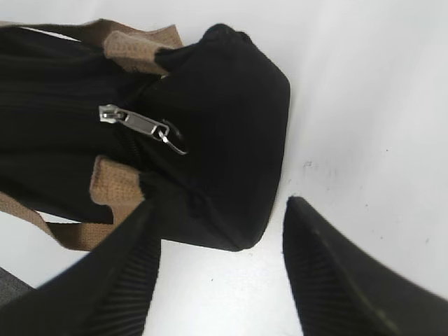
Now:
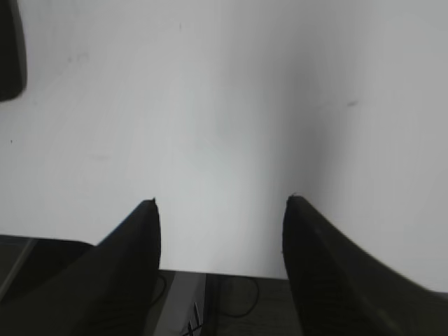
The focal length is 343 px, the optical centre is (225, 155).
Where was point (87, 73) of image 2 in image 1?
hidden
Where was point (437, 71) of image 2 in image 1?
out of view
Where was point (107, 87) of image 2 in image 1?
hidden
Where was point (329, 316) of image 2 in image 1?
on the gripper
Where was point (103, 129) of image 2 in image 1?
hidden
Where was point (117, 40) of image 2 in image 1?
[359, 219]
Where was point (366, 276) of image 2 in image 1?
on the gripper
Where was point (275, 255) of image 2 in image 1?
out of view
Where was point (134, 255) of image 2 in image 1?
on the gripper
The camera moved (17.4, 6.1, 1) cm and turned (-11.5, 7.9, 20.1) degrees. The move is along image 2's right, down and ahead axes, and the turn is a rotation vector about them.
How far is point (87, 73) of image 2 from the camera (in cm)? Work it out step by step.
In image 1: hidden, so can't triangulate
Depth ≈ 31.9 cm
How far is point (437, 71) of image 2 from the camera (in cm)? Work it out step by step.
In image 1: out of view, so can't triangulate
Depth ≈ 28.8 cm
